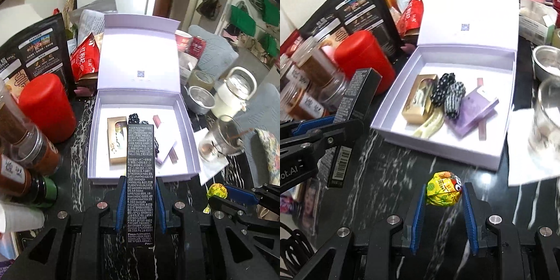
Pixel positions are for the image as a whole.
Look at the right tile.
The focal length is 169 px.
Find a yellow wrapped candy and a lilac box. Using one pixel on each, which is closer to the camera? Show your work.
Yellow wrapped candy: at (444, 192), depth ≈ 11.0 cm
Lilac box: at (441, 149), depth ≈ 25.1 cm
Depths: 11.0 < 25.1
Closer: yellow wrapped candy
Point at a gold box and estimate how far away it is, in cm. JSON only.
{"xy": [418, 103], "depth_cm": 29.1}
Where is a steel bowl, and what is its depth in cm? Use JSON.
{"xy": [553, 65], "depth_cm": 29.1}
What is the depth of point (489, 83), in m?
0.320
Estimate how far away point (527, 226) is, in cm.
20.8
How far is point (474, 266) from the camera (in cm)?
20.1
